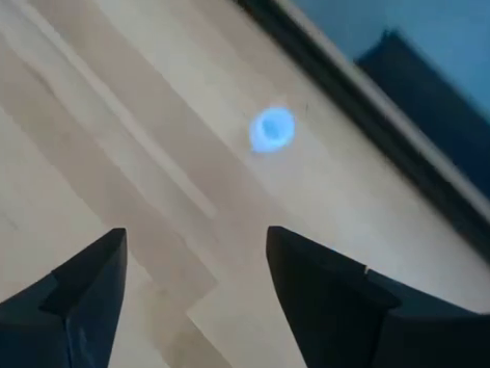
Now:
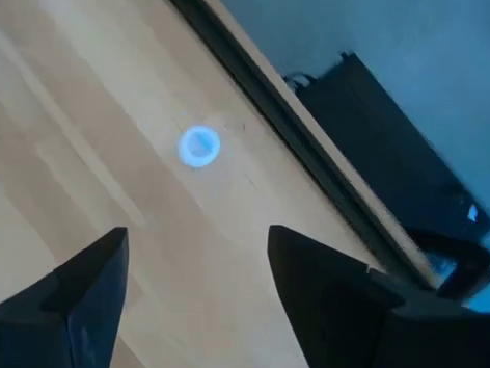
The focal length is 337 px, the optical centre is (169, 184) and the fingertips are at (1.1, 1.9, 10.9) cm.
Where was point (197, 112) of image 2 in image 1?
[262, 99]
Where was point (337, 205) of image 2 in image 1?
[420, 185]
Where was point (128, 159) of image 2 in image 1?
[194, 150]
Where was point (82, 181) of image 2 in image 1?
[149, 174]
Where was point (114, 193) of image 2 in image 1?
[181, 184]
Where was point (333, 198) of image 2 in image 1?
[414, 177]
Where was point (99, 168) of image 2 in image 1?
[165, 161]
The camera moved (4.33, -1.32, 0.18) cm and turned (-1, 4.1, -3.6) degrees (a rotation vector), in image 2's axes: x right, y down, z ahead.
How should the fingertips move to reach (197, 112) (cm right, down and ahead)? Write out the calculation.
Match in image 1: (262, 99)
Lens distortion: small
With the camera's turn undone = (262, 99) rotated by (1, -4.1, 3.6) degrees = (242, 99)
Parallax in x = 242 - 197 = 45 px
Pixels from centre = 242 - 169 = 73 px
Depth = (focal length * move right - pixels from centre * move ahead) / parallax = (337 * 4.33 - 73 * 0.18) / 45 = (1459.21 - 13.14) / 45 = 1446.07 / 45 = 32.1 cm
Right of the camera = (x - centre x) * depth / focal length = (197 - 169) * 32.1 / 337 = 2.7 cm
Down from the camera = (y - centre y) * depth / focal length = (112 - 184) * 32.1 / 337 = -6.9 cm
From the fingertips = (right, down, depth) - fingertips = (2.7, -6.9, 32.1) - (1.1, 1.9, 10.9) = (1.6, -8.8, 21.2) cm
Between the fingers? no
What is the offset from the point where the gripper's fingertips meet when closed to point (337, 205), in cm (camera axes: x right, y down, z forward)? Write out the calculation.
Match in image 1: (420, 185)
Lens distortion: small
With the camera's turn undone = (420, 185) rotated by (1, -4.1, 3.6) degrees = (384, 193)
Parallax in x = 384 - 337 = 47 px
Pixels from centre = 384 - 169 = 215 px
Depth = (focal length * move right - pixels from centre * move ahead) / parallax = (337 * 4.33 - 215 * 0.18) / 47 = (1459.21 - 38.7) / 47 = 1420.51 / 47 = 30.2 cm
Right of the camera ~ 15.3 cm
Down from the camera ~ 1.9 cm
From the fingertips = (right, down, depth) - fingertips = (15.3, 1.9, 30.2) - (1.1, 1.9, 10.9) = (14.2, 0.0, 19.3) cm
Between the fingers? no
